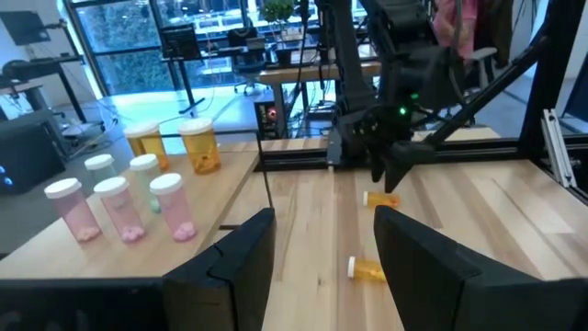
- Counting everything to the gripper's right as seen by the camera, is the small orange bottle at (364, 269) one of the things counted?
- yes
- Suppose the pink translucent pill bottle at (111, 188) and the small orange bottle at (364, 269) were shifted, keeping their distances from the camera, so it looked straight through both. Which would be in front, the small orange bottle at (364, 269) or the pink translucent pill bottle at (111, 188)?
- the pink translucent pill bottle
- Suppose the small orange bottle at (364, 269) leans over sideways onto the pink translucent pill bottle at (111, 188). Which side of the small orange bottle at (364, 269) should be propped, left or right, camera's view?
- left
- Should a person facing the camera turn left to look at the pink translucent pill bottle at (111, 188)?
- no
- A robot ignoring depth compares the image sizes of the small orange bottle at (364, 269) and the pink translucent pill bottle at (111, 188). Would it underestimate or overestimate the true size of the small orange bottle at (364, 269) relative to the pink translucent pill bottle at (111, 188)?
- underestimate
